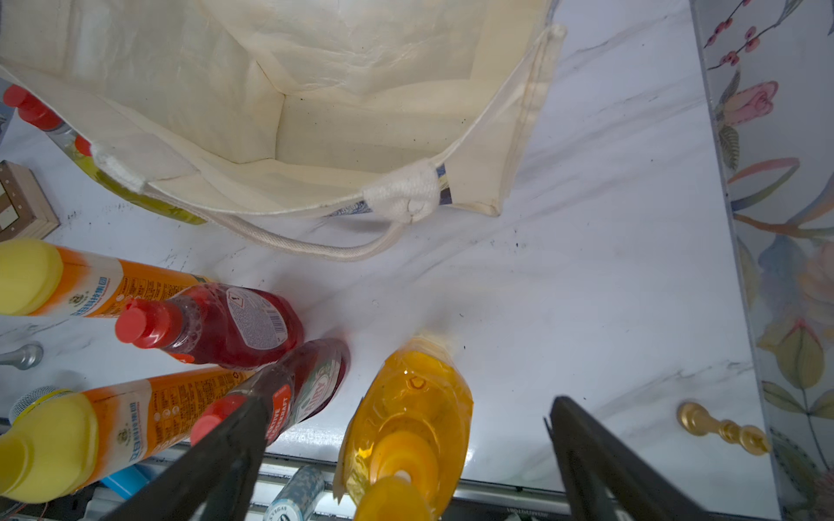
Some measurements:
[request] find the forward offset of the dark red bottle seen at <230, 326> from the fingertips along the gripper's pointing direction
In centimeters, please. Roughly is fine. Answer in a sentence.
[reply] The along-axis distance from the fingertips to the dark red bottle seen at <230, 326> works out to 14 centimeters.
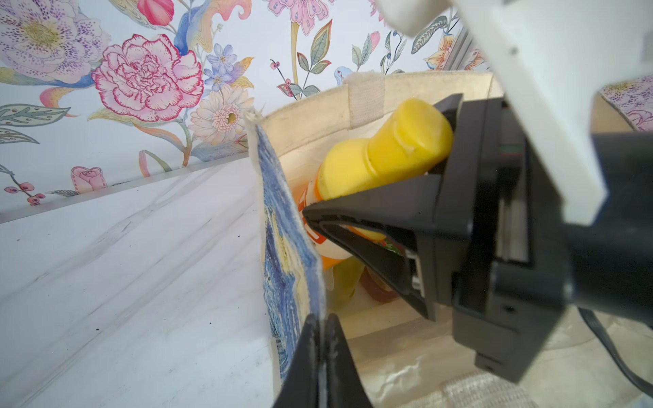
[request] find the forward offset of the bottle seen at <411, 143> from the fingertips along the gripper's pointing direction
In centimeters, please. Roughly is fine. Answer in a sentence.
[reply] The along-axis distance from the fingertips to the bottle seen at <411, 143> works out to 3 centimeters.
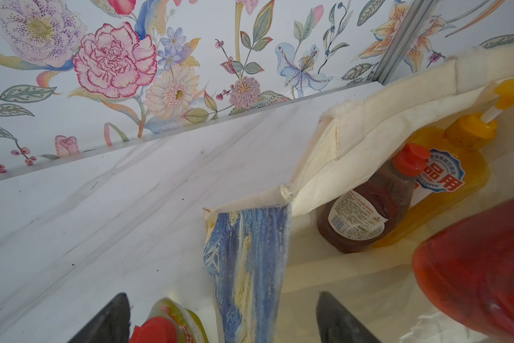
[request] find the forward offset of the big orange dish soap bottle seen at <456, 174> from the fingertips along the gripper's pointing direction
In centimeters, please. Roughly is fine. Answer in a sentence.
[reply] The along-axis distance from the fingertips to the big orange dish soap bottle seen at <456, 174> works out to 15 centimeters.
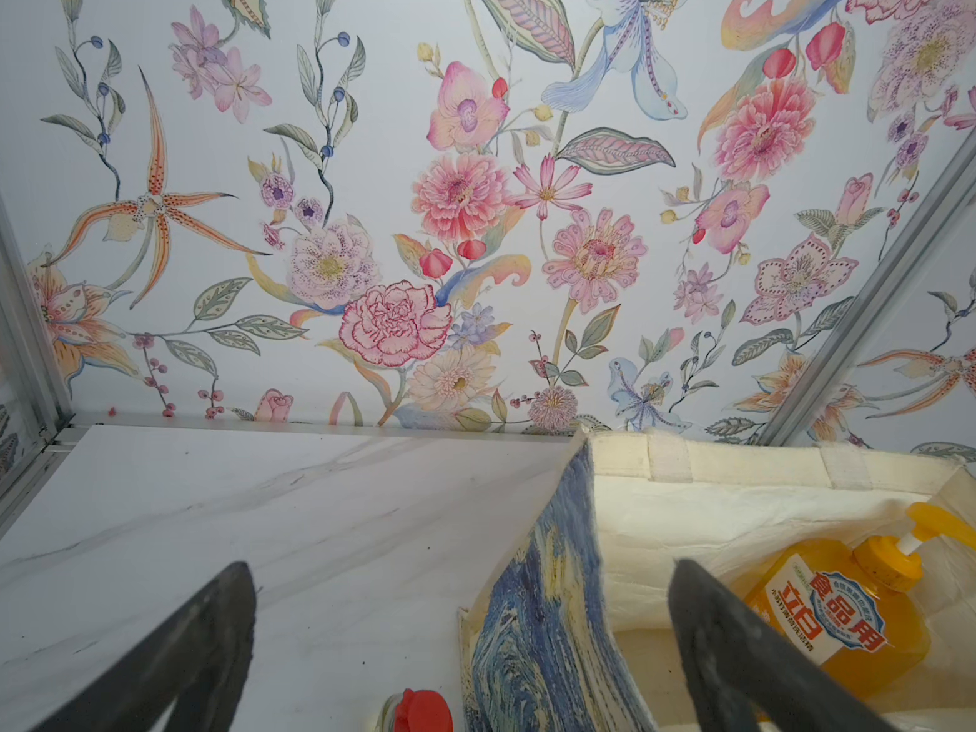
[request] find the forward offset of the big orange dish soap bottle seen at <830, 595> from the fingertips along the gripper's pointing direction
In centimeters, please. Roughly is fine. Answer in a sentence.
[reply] The along-axis distance from the fingertips to the big orange dish soap bottle seen at <830, 595> works out to 15 centimeters.
